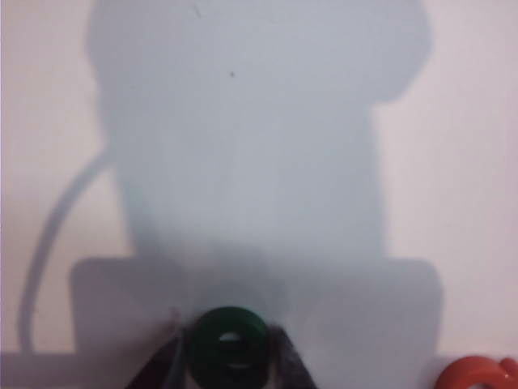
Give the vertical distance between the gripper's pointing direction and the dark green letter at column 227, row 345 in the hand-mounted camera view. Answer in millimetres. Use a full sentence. In the tool frame, the up-or-down offset from the tool line to the dark green letter at column 227, row 345 is 1 mm down.
